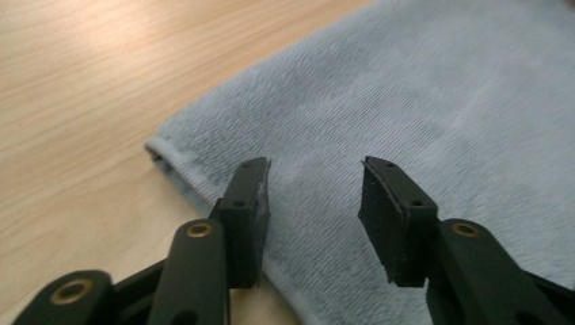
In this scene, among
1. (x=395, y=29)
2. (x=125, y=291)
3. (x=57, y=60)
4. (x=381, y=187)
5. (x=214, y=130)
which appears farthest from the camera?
(x=395, y=29)

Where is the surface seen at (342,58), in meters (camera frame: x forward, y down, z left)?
(0.164, -0.058, -0.030)

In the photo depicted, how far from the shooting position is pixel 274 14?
20.0 cm

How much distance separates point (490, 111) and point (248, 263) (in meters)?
0.18

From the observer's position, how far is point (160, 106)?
0.15m

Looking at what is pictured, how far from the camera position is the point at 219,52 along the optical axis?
0.17 meters

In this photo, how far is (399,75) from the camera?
6.84 inches

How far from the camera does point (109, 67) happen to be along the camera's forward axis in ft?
0.50

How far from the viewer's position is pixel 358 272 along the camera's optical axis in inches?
3.91

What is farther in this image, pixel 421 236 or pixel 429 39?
pixel 429 39

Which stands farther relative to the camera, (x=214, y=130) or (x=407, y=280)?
(x=214, y=130)

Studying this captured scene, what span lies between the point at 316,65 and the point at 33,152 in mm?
134

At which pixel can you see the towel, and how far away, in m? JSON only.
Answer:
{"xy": [440, 102], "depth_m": 0.173}

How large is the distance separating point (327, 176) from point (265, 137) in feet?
0.10

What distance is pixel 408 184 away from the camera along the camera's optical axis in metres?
0.08

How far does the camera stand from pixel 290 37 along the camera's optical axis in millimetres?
192

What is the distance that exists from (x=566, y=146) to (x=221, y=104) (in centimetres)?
21.0

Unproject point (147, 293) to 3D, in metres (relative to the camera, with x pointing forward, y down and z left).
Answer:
(0.062, 0.028, 0.030)
